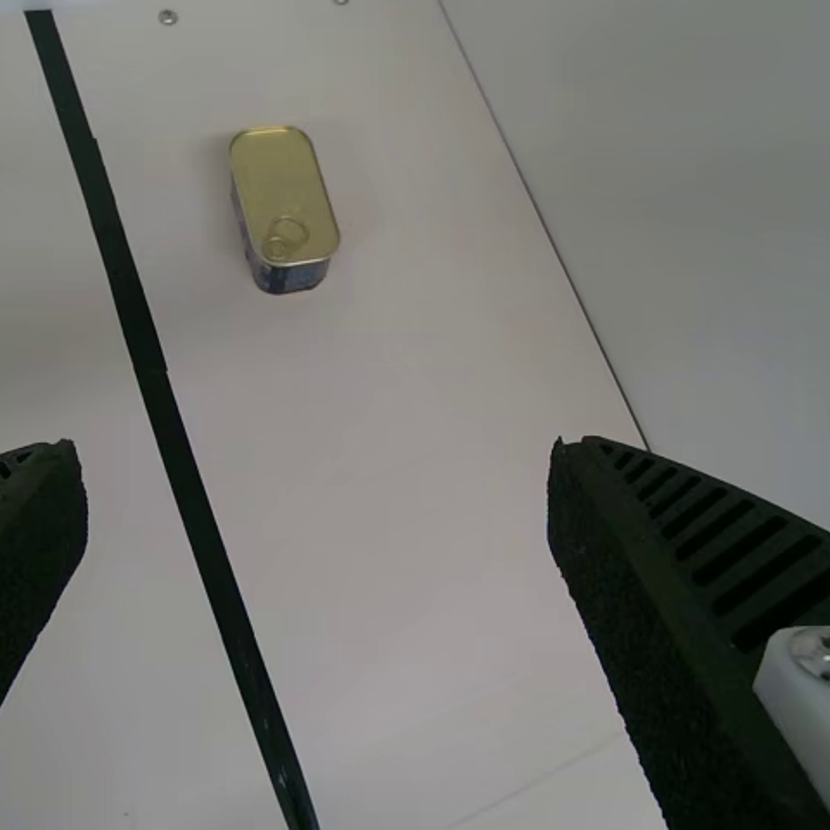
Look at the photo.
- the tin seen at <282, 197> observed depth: 0.43 meters
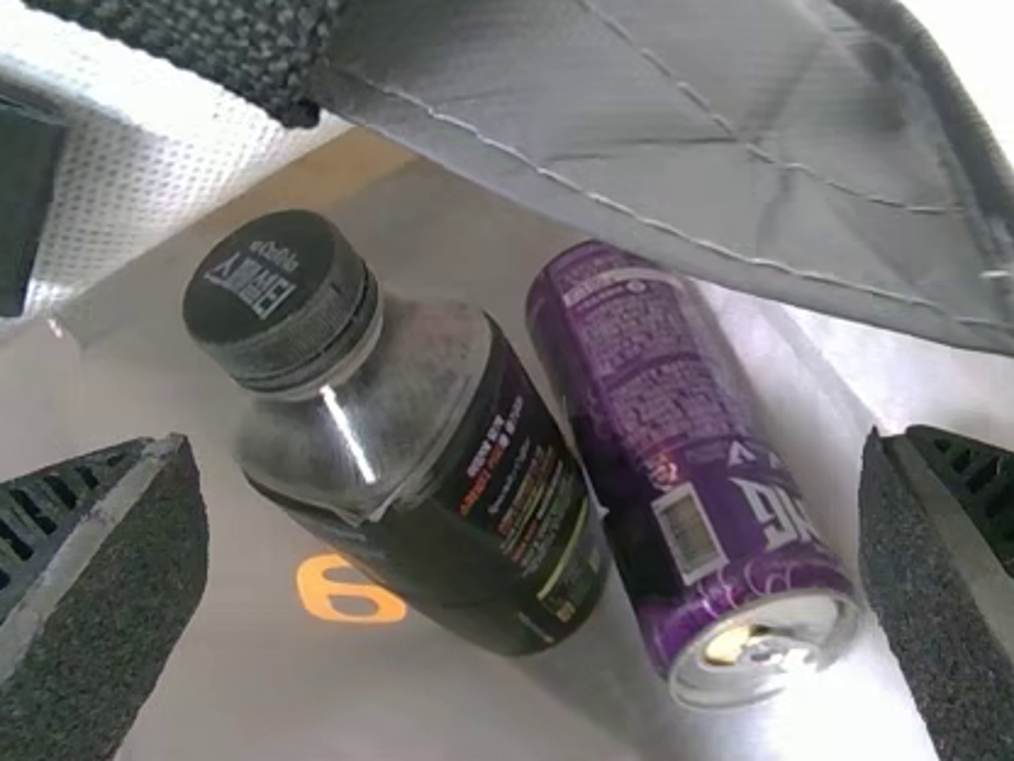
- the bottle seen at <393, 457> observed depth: 0.23 meters
